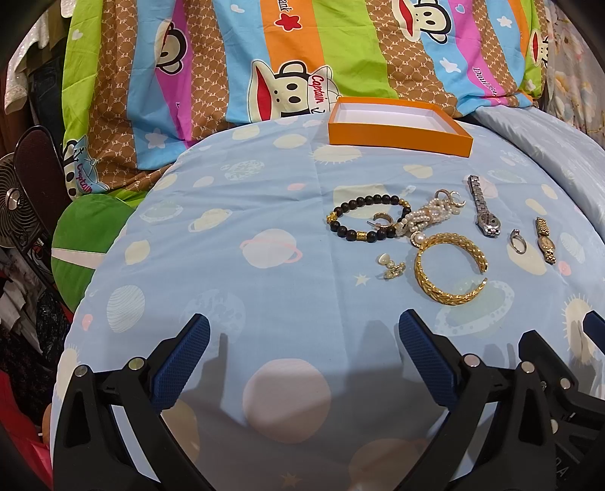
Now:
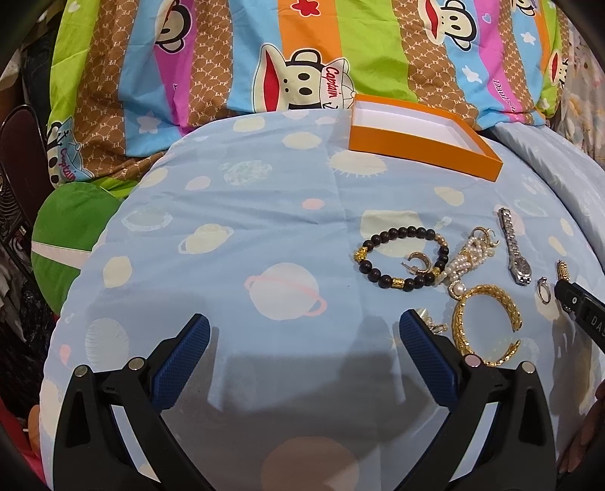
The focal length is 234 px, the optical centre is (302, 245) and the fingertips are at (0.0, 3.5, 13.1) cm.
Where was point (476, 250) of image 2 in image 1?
[437, 208]
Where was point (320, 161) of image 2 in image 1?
[304, 155]
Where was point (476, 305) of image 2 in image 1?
[439, 251]
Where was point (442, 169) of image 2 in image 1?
[416, 151]
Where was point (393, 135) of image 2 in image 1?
[368, 127]
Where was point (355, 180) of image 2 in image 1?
[332, 166]
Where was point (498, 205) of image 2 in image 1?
[468, 175]
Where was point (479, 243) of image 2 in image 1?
[442, 203]
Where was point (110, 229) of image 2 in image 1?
[129, 224]
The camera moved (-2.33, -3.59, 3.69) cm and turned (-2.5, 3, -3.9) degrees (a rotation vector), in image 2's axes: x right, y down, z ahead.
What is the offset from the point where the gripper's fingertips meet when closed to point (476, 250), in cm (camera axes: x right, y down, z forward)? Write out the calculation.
In image 1: (437, 208)
Lens distortion: too large to triangulate
Depth by eye ≈ 13.8 cm
Right of the camera ≈ 12.9 cm
Down from the camera ≈ 0.4 cm
From the fingertips = (right, down, depth) - fingertips = (12.9, 0.4, 13.8) - (0.0, 3.5, 13.1) = (12.9, -3.1, 0.7) cm
Between the fingers? no
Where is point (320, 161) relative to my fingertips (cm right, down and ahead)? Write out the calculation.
In image 1: (304, 155)
Lens distortion: small
With the camera's turn undone = (304, 155) rotated by (2.5, -3, 3.9) degrees = (298, 143)
Disparity in x = 298 - 320 = -22 px
Pixels from centre = 298 - 302 = -4 px
Depth = (focal length * move right - pixels from centre * move ahead) / disparity = (234 * (-2.33) - (-4) * 3.69) / (-22) = (-545.22 - (-14.76)) / (-22) = -530.46 / (-22) = 24.1 cm
Right of the camera ≈ 2.0 cm
Down from the camera ≈ -9.1 cm
From the fingertips = (right, down, depth) - fingertips = (2.0, -9.1, 24.1) - (0.0, 3.5, 13.1) = (2.0, -12.6, 11.0) cm
Between the fingers? no
